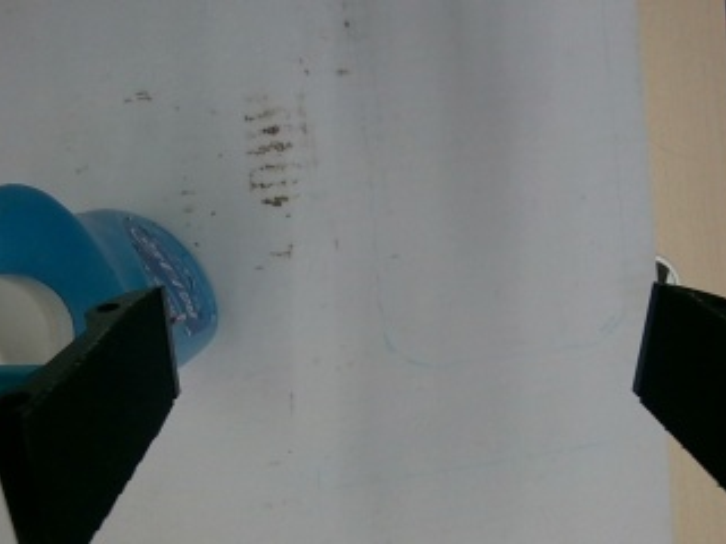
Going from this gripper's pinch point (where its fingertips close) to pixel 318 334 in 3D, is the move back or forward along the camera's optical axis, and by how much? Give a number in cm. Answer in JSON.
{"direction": "forward", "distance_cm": 20.7}

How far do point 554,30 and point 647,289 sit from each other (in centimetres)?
19.4

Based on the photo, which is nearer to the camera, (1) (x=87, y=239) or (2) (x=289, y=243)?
(1) (x=87, y=239)

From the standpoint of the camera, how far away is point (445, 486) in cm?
33.4

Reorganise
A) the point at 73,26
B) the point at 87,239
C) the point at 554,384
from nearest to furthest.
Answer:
the point at 87,239
the point at 73,26
the point at 554,384

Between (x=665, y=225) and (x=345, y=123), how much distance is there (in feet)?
0.84

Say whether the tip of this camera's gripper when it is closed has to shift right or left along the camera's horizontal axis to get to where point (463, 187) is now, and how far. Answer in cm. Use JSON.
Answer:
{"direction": "right", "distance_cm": 6.2}

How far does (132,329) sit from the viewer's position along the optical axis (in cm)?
8.2

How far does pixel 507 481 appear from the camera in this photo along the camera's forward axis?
0.34 m

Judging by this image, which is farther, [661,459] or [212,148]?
[661,459]

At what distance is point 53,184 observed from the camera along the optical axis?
0.29 metres

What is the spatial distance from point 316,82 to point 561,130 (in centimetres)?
17.2

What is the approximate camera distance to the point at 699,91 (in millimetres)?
384

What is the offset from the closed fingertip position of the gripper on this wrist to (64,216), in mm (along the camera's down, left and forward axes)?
(-24, 98, 36)

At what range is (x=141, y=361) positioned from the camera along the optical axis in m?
0.09

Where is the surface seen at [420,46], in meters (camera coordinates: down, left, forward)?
(-0.151, -0.038, 0.329)

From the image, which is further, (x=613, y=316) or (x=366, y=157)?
(x=613, y=316)

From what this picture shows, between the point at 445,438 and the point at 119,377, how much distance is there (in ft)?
0.95

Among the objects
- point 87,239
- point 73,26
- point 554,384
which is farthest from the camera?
point 554,384

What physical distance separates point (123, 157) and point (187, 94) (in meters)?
0.06

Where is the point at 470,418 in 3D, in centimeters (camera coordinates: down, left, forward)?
(9.9, -7.3, 33.7)

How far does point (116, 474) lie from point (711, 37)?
485 mm

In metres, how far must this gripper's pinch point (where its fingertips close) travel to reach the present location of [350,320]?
0.21

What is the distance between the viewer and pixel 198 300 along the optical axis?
0.27 meters

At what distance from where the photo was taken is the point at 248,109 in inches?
12.24

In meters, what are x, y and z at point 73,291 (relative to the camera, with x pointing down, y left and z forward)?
(0.006, 0.085, 0.142)

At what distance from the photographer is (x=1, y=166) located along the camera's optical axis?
0.943 ft
